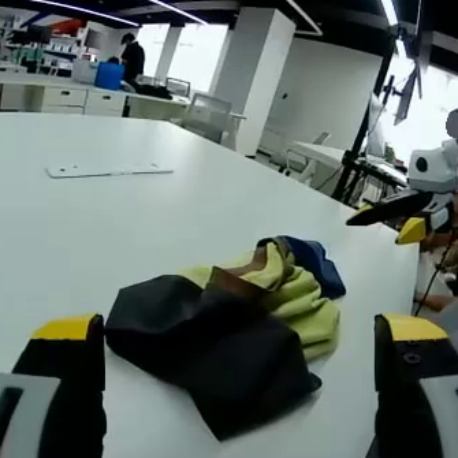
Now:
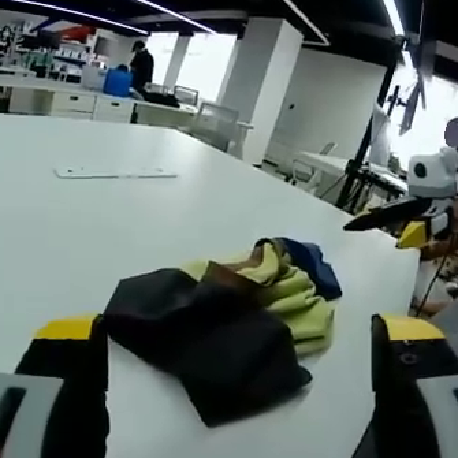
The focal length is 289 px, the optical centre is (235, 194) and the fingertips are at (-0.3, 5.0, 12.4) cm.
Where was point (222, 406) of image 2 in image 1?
[232, 420]
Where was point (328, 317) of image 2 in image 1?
[335, 320]
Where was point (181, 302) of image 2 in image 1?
[186, 313]
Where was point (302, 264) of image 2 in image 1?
[306, 264]
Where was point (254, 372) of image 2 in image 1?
[264, 382]
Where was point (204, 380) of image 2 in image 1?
[214, 395]
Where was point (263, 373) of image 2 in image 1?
[272, 384]
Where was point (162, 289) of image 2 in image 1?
[164, 298]
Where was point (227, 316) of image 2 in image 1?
[234, 326]
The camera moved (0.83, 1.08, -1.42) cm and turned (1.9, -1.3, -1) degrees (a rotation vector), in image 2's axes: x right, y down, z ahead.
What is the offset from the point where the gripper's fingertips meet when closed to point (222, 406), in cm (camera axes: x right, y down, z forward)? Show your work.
Same point in image 1: (232, 420)
Lens distortion: too large to triangulate
Depth by eye ~ 17.0 cm
Right of the camera ~ -1.0 cm
Down from the camera ~ 15.6 cm
Offset = (right, down, depth) - fingertips = (-1.0, 15.6, 17.0) - (-0.3, 5.0, 12.4) = (-0.7, 10.6, 4.6) cm
Between the fingers? no
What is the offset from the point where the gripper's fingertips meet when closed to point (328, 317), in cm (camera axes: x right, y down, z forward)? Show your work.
Same point in image 1: (335, 320)
Lens distortion: too large to triangulate
Depth by eye ~ 27.6 cm
Right of the camera ~ 9.9 cm
Down from the camera ~ 13.1 cm
Offset = (right, down, depth) - fingertips = (9.9, 13.1, 27.6) - (-0.3, 5.0, 12.4) = (10.2, 8.1, 15.2) cm
Between the fingers? no
